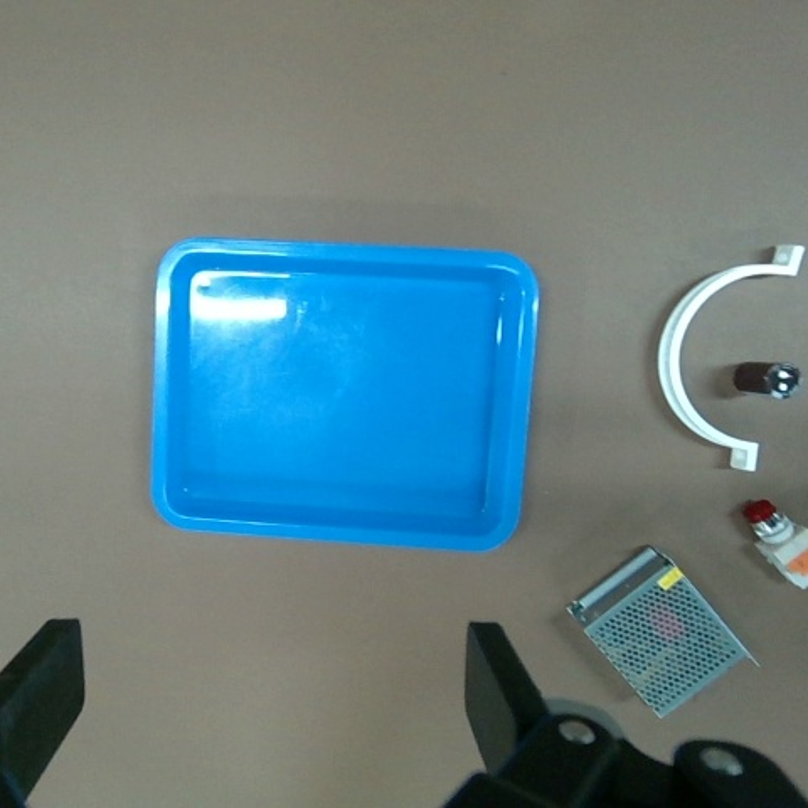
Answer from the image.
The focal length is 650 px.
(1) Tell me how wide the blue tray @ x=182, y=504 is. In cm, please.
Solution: About 33.6 cm.
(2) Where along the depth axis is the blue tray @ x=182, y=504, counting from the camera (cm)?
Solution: About 61.0 cm.
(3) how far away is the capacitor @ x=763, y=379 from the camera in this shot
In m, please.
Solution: About 0.542 m.
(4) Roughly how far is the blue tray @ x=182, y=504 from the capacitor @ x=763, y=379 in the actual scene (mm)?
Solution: About 517 mm.
